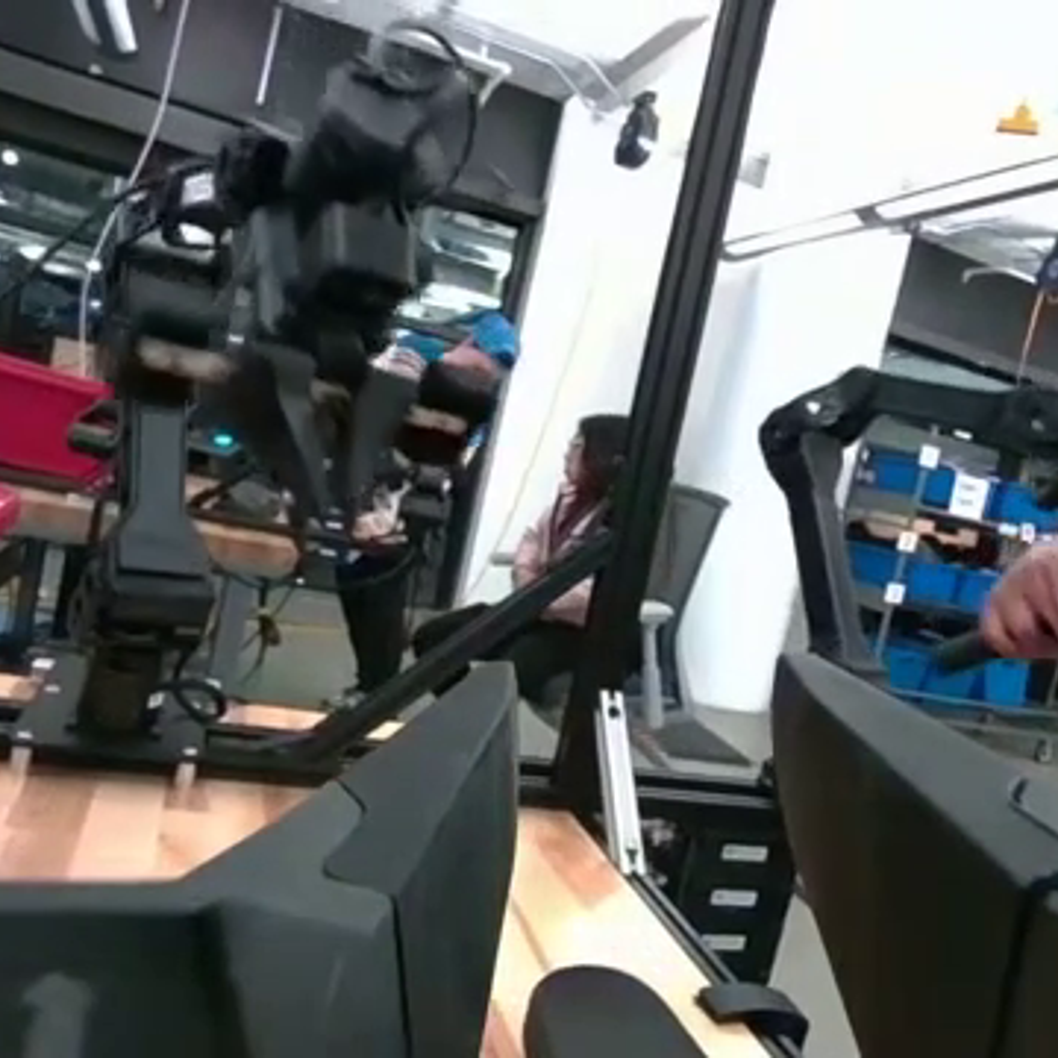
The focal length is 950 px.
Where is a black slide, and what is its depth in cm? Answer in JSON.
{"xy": [598, 1012], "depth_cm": 46.0}
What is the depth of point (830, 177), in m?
4.08
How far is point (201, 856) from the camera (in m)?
0.59
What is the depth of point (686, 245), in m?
0.77
